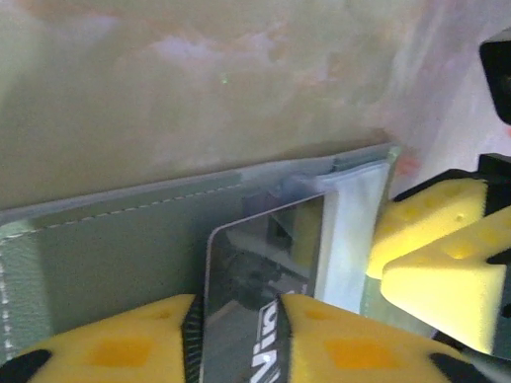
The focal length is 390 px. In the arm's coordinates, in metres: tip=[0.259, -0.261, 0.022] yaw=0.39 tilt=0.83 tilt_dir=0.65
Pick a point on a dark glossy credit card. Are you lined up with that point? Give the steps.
Dark glossy credit card: pixel (263, 258)
Spot straight below the gripper: (213, 274)
Offset right in the image ≈ 0.019 m
Offset up in the image ≈ -0.003 m
Image right, in the arm's axes = (cos(yaw), sin(yaw)) = (cos(0.39), sin(0.39)) = (0.925, 0.380)
Image up, in the arm's axes = (-sin(yaw), cos(yaw)) = (-0.380, 0.925)
Move = offset right × image right + offset up × image up = 0.019 × (0.925, 0.380) + (-0.003) × (-0.380, 0.925) = (0.019, 0.004) m
New position = tip + move = (0.259, -0.261) + (0.019, 0.004) = (0.278, -0.257) m
Distance to move = √(0.019² + 0.004²) = 0.019 m
Lined up (within 0.02 m)? 0.019 < 0.02, so yes
